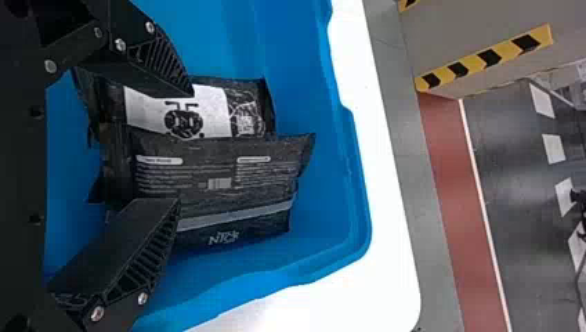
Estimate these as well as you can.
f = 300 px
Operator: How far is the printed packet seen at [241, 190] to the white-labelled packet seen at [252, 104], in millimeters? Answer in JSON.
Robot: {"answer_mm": 74}
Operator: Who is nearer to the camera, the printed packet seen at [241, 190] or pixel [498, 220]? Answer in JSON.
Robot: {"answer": "printed packet seen at [241, 190]"}
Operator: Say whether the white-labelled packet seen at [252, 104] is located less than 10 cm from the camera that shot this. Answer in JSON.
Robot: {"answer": false}
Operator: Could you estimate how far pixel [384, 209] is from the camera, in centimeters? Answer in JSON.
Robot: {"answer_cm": 38.9}
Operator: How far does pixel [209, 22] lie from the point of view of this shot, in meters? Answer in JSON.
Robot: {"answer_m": 0.265}
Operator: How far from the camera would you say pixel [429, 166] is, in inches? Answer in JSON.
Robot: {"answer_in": 84.3}
